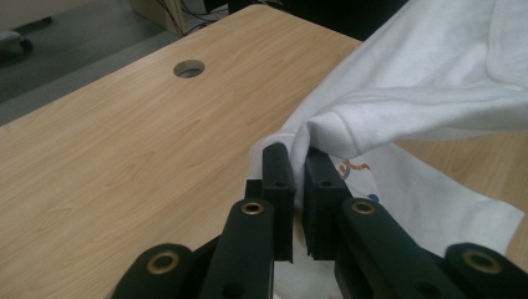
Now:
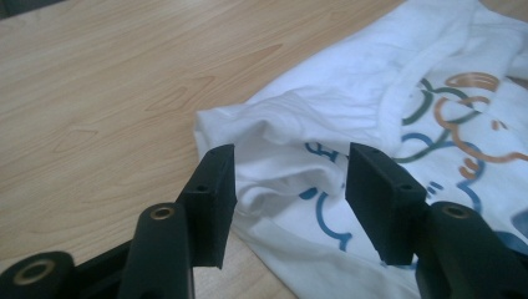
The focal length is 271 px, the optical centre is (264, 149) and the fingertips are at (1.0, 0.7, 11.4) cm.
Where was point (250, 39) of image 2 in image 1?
[178, 119]
